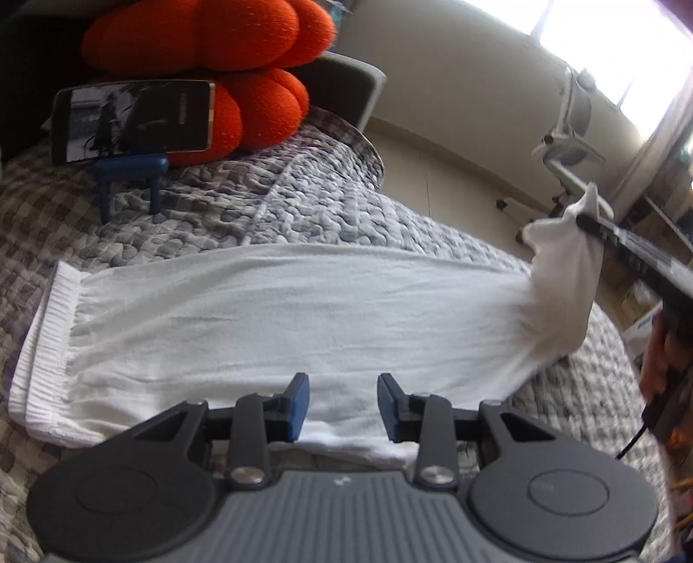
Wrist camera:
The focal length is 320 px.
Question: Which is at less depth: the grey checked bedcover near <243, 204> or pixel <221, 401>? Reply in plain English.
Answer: I'd say pixel <221, 401>.

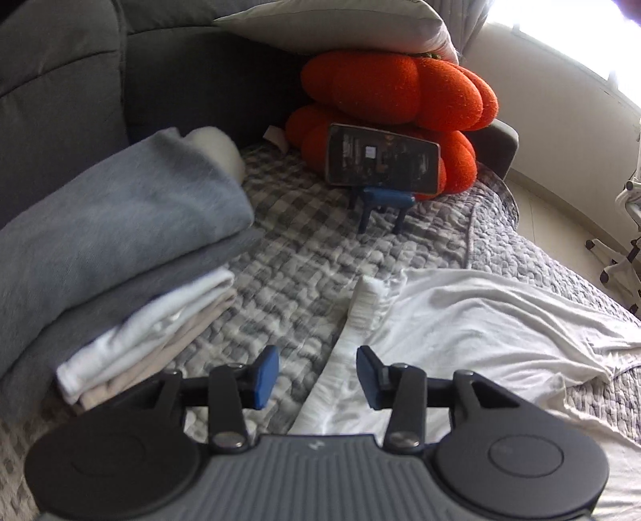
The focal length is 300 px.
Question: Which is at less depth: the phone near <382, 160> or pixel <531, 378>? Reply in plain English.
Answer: I'd say pixel <531, 378>.

